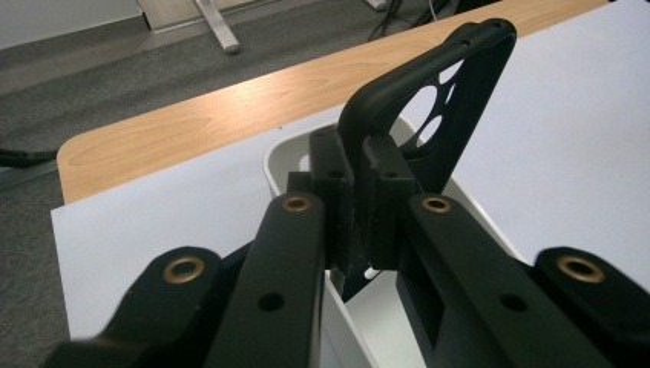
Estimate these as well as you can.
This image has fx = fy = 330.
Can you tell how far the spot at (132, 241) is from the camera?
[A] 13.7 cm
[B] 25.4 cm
[B] 25.4 cm
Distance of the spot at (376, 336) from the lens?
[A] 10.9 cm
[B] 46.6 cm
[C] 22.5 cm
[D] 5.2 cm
[C] 22.5 cm
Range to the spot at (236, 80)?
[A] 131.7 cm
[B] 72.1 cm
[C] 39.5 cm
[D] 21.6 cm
[A] 131.7 cm
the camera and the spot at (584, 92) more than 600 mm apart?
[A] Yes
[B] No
[B] No
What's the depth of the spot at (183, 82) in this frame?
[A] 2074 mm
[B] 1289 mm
[B] 1289 mm
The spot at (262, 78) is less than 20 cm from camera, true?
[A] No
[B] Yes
[A] No
